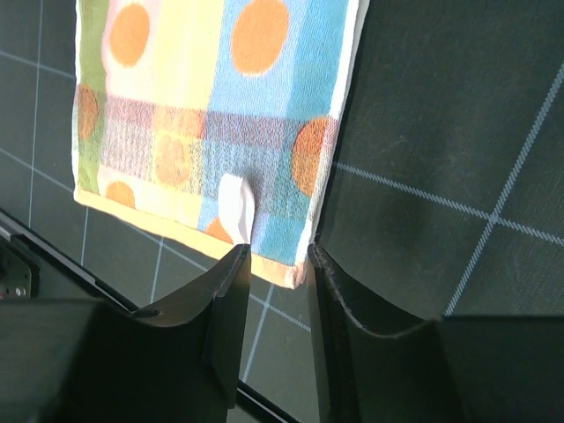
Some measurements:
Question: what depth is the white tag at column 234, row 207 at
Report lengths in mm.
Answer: About 220 mm.

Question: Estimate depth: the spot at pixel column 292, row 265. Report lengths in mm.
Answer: About 214 mm.

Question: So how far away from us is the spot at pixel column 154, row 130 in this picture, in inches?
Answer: About 10.4 in.

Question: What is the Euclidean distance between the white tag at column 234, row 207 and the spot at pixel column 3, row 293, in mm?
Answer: About 397 mm.

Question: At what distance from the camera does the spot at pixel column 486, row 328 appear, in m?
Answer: About 0.033 m.

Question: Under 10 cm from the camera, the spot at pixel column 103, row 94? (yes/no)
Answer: No.

